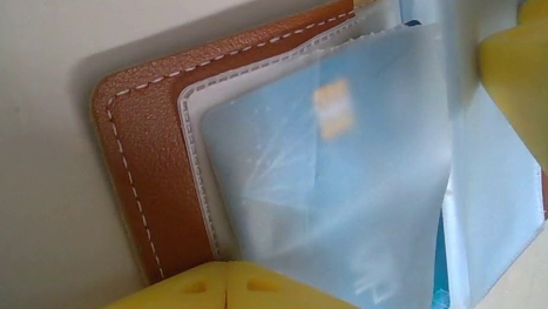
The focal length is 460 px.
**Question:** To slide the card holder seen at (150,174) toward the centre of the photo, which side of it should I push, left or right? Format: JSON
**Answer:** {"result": "left"}

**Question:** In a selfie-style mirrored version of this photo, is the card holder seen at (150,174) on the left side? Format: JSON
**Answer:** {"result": "no"}

